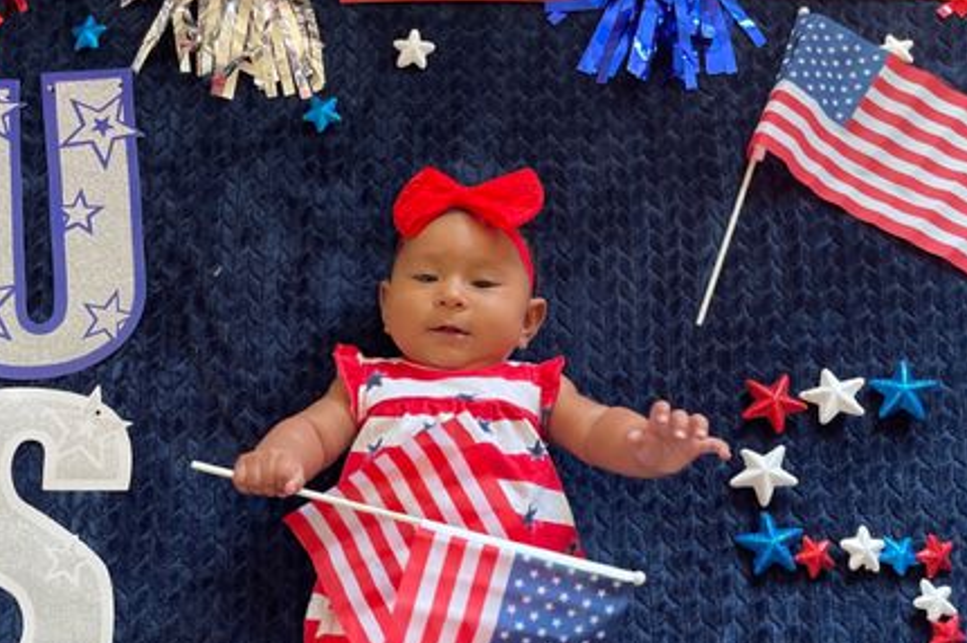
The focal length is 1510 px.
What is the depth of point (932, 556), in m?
1.335
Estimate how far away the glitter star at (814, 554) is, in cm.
133.5
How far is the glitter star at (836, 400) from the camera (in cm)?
136.1
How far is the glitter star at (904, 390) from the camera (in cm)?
136.3
